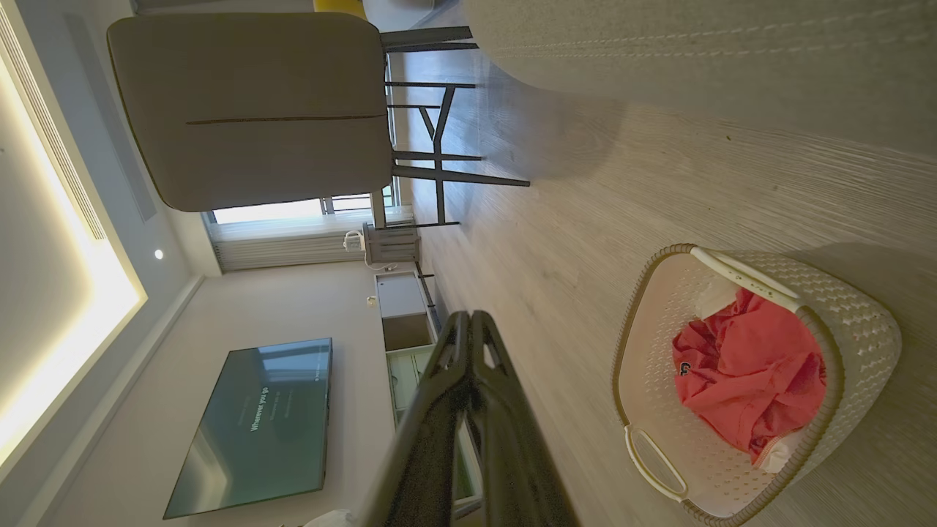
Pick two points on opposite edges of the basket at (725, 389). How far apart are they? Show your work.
Physical size: about 31.5 cm
Edge pixels: (662, 492), (803, 263)
Apparent size = sqrt((803 - 662)^2 + (492 - 263)^2) = 269 px
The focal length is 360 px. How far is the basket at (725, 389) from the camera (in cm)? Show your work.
Depth = focal length * physical size / apparent size = 360 * 31.5 / 269 = 42.2 cm
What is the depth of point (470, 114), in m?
1.619
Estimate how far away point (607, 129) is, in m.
0.722
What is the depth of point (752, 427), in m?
0.391
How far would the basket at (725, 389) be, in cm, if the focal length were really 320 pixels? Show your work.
Depth = focal length * physical size / apparent size = 320 * 31.5 / 269 = 37.5 cm
